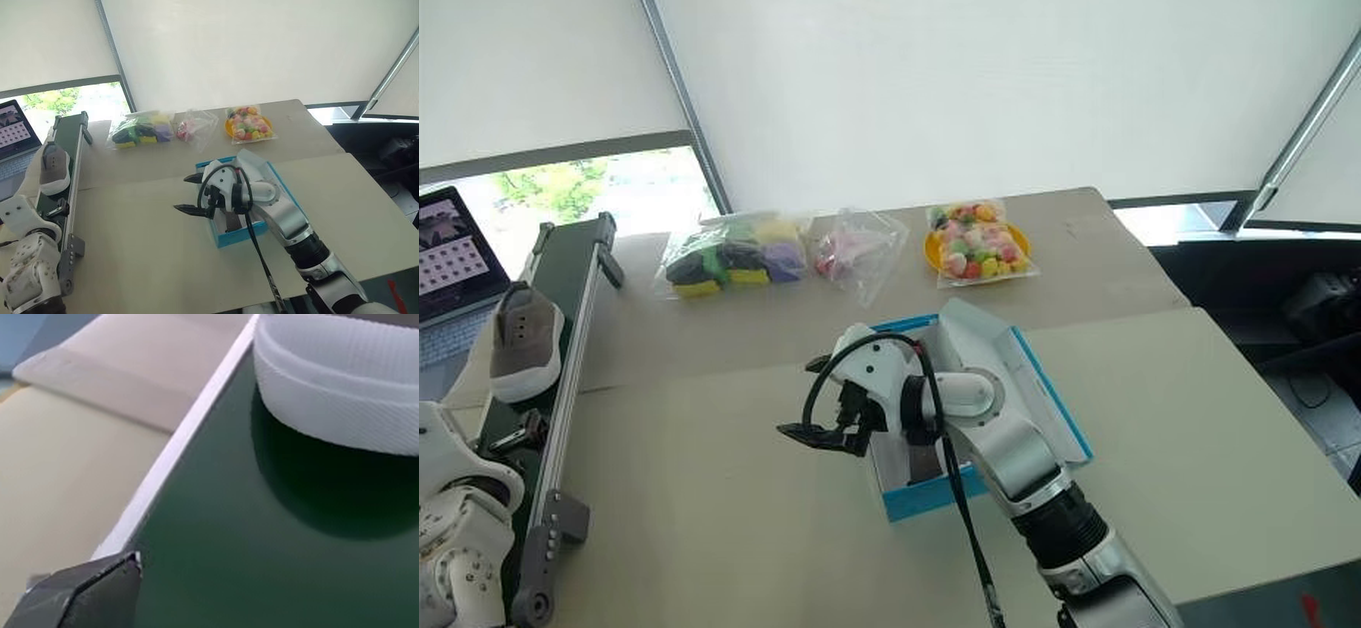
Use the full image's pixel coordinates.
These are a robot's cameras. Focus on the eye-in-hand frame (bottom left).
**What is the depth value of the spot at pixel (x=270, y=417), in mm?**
177

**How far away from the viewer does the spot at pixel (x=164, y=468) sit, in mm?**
169

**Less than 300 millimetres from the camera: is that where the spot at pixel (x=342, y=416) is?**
Yep.

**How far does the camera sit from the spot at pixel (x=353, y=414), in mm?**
155

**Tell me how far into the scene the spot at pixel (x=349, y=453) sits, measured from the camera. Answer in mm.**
165

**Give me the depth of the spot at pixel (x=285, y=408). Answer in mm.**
167

